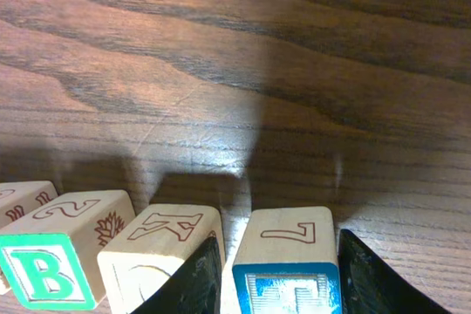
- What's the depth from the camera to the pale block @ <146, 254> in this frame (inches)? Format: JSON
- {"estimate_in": 3}
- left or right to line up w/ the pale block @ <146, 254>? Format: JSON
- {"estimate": "left"}
